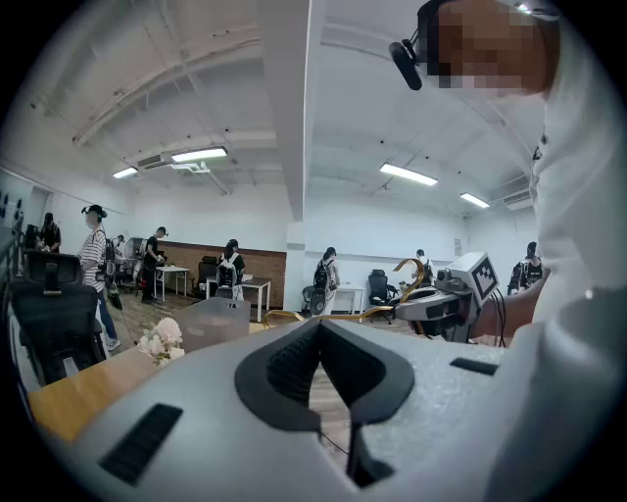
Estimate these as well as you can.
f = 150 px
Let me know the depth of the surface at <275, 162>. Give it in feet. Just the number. 9.2
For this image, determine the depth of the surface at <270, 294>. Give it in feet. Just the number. 11.1
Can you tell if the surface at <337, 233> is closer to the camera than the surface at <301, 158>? No.
